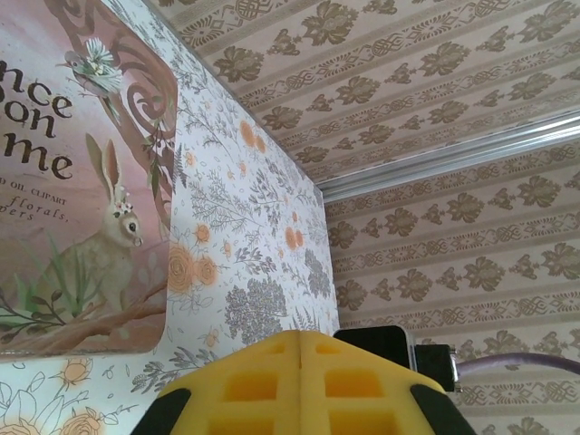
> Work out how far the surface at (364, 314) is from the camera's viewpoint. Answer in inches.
29.7in
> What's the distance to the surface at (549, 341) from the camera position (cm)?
61.2cm
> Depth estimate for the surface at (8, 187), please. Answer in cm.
12.4cm
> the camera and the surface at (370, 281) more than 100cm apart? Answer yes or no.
No
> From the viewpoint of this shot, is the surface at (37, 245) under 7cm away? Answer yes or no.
No
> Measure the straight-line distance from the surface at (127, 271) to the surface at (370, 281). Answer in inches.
26.3in
